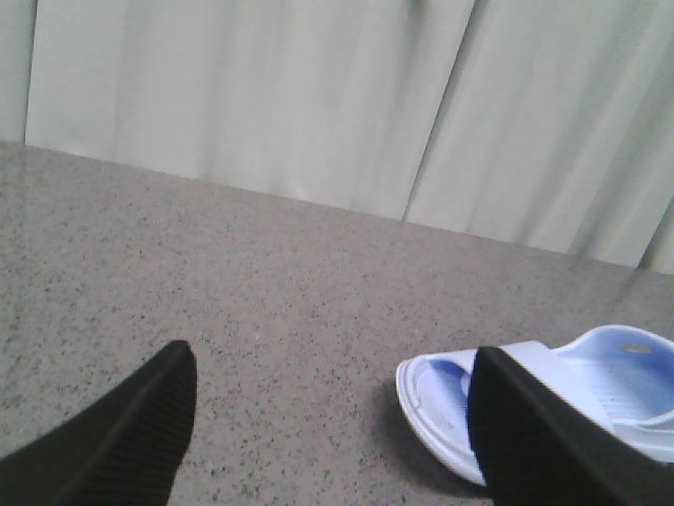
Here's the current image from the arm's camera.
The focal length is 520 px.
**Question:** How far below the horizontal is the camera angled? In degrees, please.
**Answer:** 27°.

